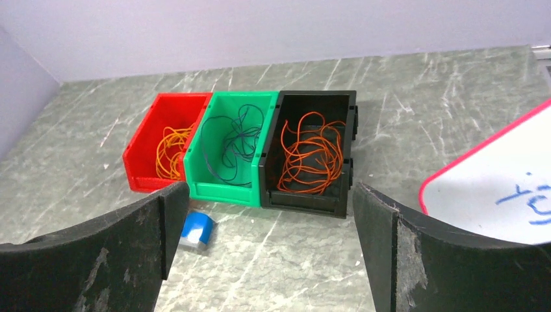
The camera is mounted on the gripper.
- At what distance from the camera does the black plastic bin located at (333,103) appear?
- Around 43.4 centimetres
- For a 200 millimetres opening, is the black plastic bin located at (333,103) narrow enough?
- Yes
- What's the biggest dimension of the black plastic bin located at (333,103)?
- Around 18.3 centimetres
